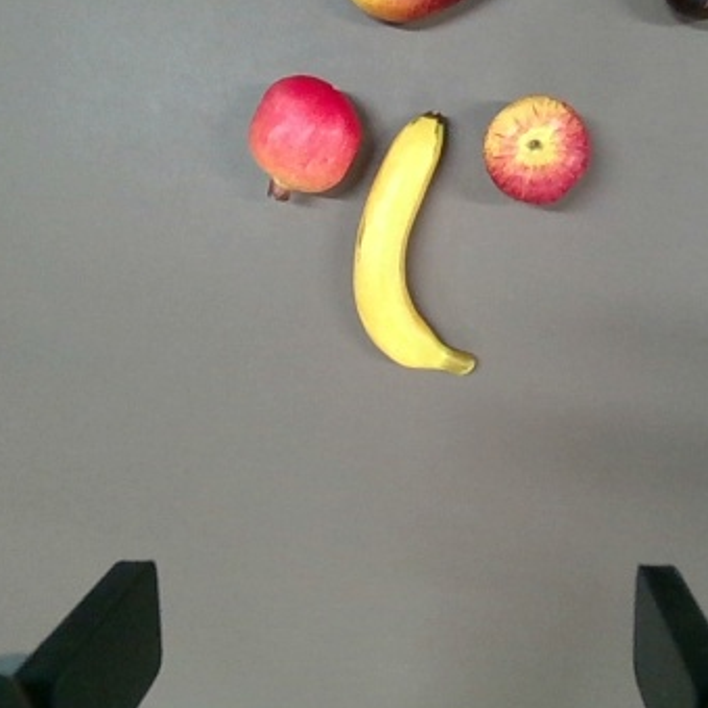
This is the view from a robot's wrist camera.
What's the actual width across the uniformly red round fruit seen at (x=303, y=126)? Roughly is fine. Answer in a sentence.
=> The real width of the uniformly red round fruit seen at (x=303, y=126) is roughly 8cm.
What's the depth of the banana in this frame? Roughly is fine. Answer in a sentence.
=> The estimated depth of the banana from the camera is 58cm.
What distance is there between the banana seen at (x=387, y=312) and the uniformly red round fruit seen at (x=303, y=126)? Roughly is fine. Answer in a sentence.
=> The segment joining the banana seen at (x=387, y=312) and the uniformly red round fruit seen at (x=303, y=126) has a length of 14cm.
